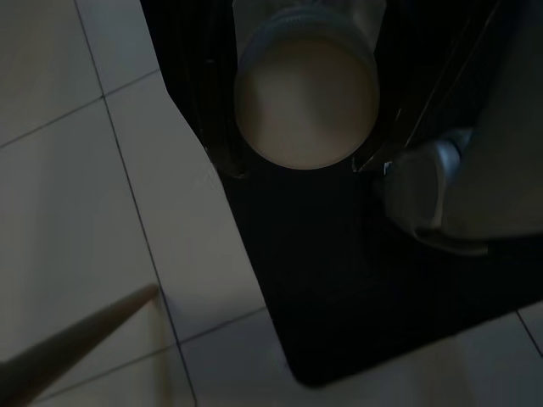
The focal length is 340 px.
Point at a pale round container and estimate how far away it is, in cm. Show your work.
Pixel: (306, 91)
Edges: (235, 88), (377, 88)
Span in the image = 377 − 235 = 142 px
Physical span ≈ 3.2 cm
Distance = focal length × physical span ÷ span in the image = 340 × 3.2 ÷ 142 = 7.7 cm
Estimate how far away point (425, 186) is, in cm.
27.1
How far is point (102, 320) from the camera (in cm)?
35.0
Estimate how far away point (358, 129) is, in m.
0.079
